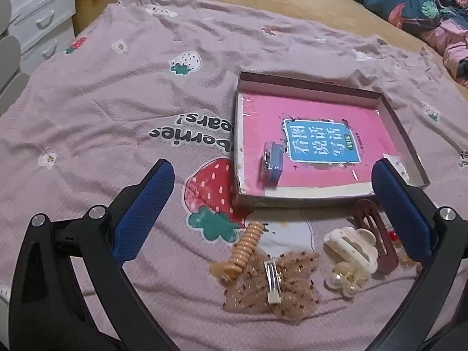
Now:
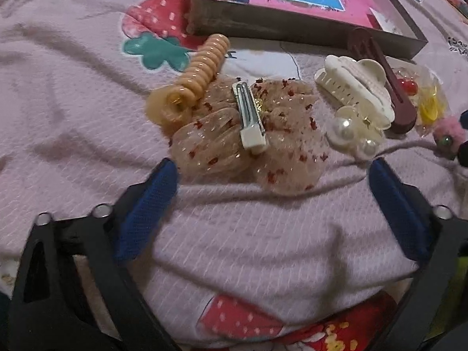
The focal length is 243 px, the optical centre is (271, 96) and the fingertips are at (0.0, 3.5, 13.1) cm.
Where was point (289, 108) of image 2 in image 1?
[297, 278]
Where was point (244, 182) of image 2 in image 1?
[267, 313]
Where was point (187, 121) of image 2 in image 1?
[236, 281]
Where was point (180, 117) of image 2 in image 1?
[232, 279]
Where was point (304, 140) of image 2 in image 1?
[304, 295]
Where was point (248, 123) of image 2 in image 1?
[272, 289]
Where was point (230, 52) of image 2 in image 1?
[264, 226]
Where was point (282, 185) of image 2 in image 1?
[289, 316]
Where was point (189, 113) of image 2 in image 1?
[238, 277]
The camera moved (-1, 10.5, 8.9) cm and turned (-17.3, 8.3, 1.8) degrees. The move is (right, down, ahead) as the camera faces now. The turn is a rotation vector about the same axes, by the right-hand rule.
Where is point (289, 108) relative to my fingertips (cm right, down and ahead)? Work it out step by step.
Match in image 1: (297, 278)
Lens distortion: too large to triangulate
Estimated depth ≈ 14.2 cm
Right of the camera = (x - centre x) * depth / focal length = (289 - 271) * 14.2 / 243 = 1.1 cm
Down from the camera = (y - centre y) * depth / focal length = (108 - 96) * 14.2 / 243 = 0.7 cm
Offset = (right, down, depth) - fingertips = (1.1, 0.7, 14.2) - (0.0, 3.5, 13.1) = (1.1, -2.8, 1.1) cm
Is that point where the fingertips would close? no
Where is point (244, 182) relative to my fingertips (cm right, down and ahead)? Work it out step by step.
Match in image 1: (267, 313)
Lens distortion: too large to triangulate
Estimated depth ≈ 12.8 cm
Right of the camera ≈ -1.5 cm
Down from the camera ≈ 4.8 cm
Offset = (right, down, depth) - fingertips = (-1.5, 4.8, 12.8) - (0.0, 3.5, 13.1) = (-1.5, 1.3, -0.3) cm
Is that point where the fingertips would close? maybe
